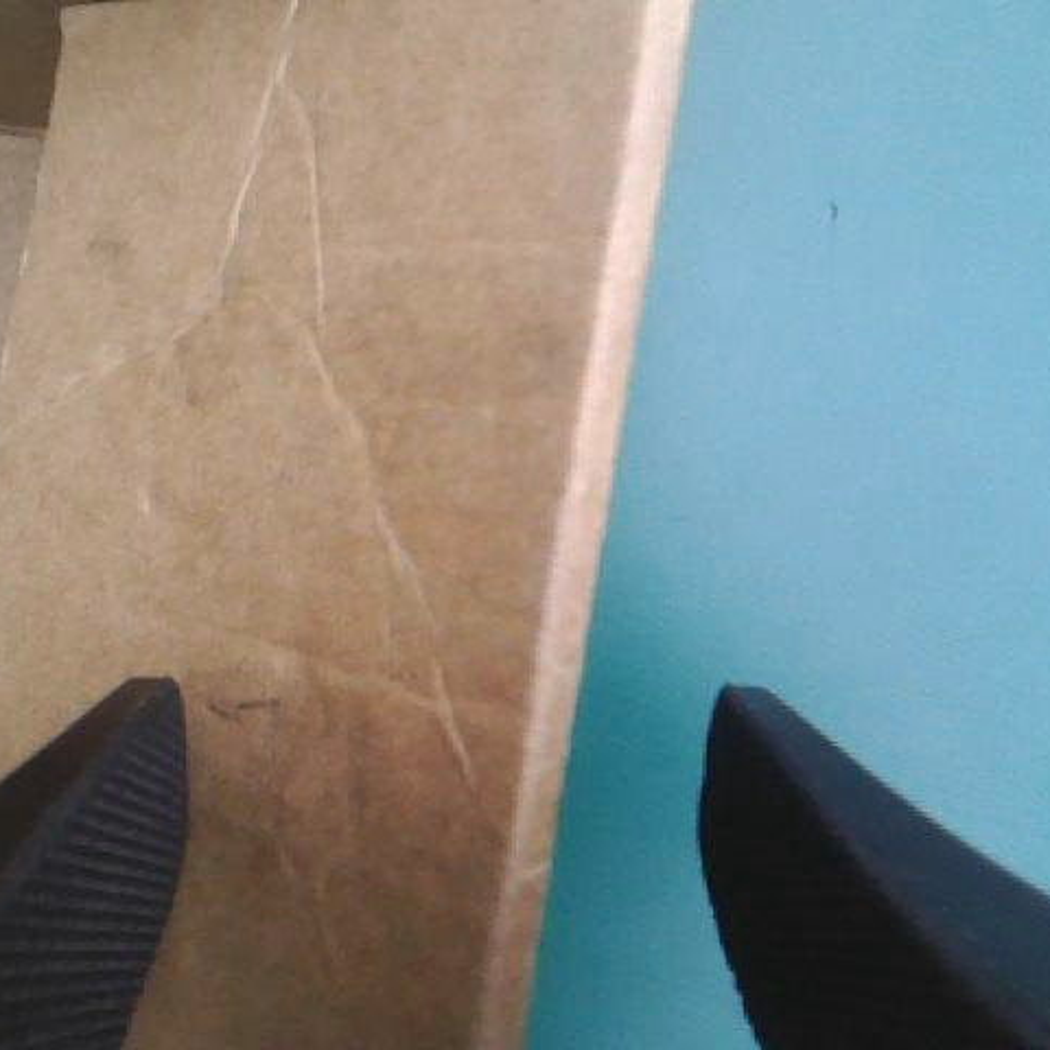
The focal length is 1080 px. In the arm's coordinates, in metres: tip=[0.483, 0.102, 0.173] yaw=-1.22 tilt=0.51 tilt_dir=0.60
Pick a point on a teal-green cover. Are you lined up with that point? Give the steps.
Teal-green cover: at (873, 329)
Spot straight below the gripper: (444, 758)
Error right in the picture ≈ 0.071 m
Error up in the picture ≈ 0.073 m
Picture right, in the arm's axes = (cos(yaw), sin(yaw)) = (cos(-1.22), sin(-1.22)) = (0.344, -0.939)
Picture up, in the arm's axes = (-sin(yaw), cos(yaw)) = (0.939, 0.344)
Move = error right · picture right + error up · picture up = 0.071 · (0.344, -0.939) + 0.073 · (0.939, 0.344) = (0.093, -0.042) m
Target = tip + move = (0.483, 0.102) + (0.093, -0.042) = (0.576, 0.060) m
Length of the move = √(0.093² + (-0.042)²) = 0.102 m
Lined up (within 0.02 m)? 0.102 ≥ 0.02, so no
